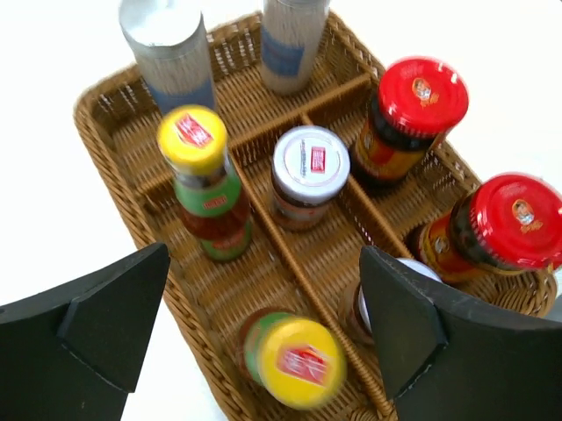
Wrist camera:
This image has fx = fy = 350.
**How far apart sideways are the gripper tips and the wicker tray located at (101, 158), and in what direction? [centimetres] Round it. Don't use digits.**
Fifteen centimetres to the left.

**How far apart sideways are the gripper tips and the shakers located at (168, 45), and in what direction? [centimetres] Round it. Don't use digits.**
Seven centimetres to the left.

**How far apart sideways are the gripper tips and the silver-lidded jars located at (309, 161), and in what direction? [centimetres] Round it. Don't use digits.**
Three centimetres to the right.

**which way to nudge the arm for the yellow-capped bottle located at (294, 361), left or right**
Right.

